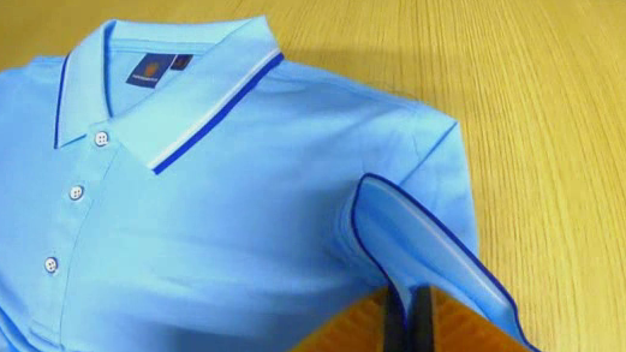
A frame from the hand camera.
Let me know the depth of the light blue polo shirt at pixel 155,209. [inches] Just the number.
7.2
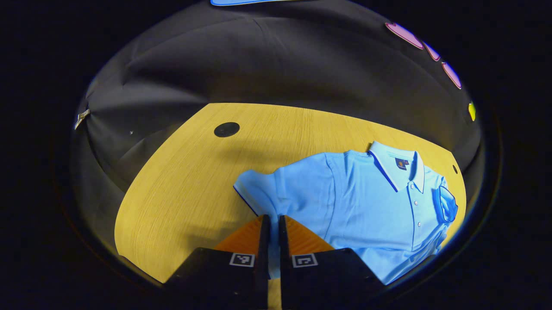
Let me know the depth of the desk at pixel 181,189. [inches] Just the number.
6.5
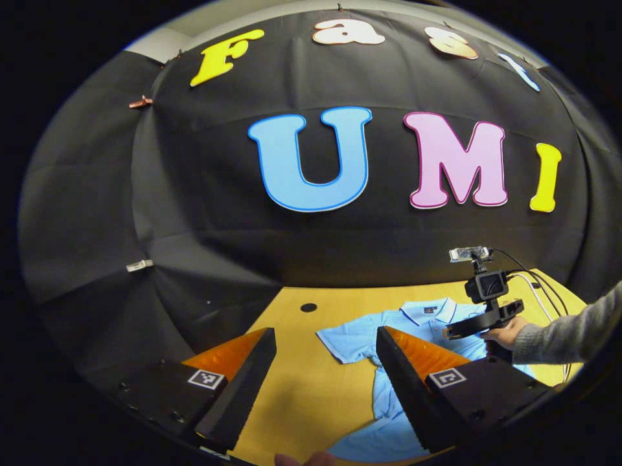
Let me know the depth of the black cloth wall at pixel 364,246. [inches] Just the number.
23.8
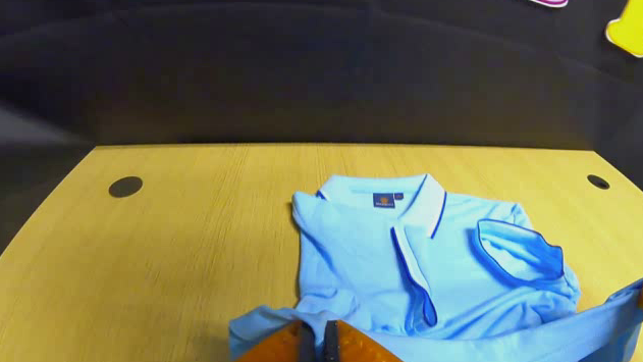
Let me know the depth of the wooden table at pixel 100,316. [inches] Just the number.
9.3
